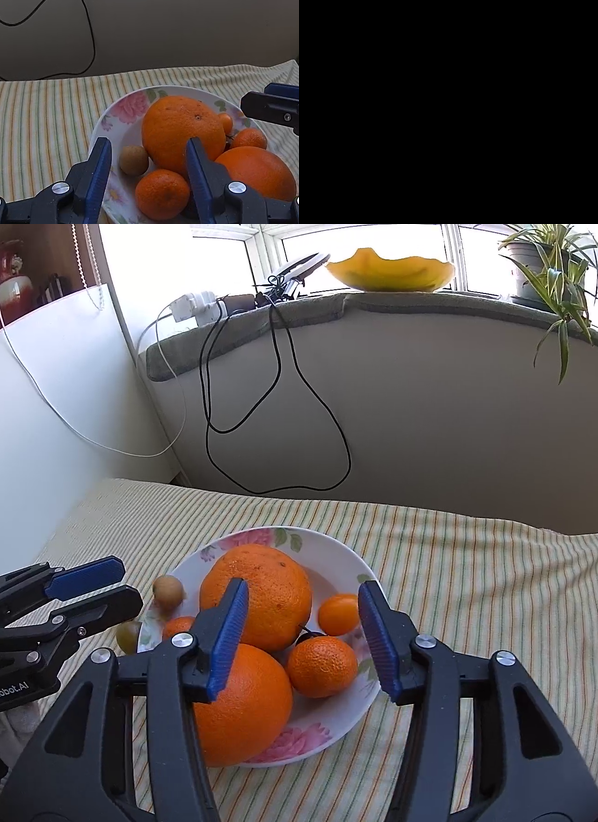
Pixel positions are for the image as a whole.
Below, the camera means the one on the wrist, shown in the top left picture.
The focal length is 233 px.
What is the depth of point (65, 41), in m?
0.451
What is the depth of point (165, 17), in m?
0.492
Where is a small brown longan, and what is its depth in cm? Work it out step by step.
Pixel: (133, 160)
Edges: (119, 160), (149, 160)
Span in the image = 149 - 119 = 30 px
True span ≈ 2.4 cm
Distance from the camera = focal length · true span / span in the image = 233 · 2.4 / 30 = 18.6 cm
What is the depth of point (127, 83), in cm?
29.4
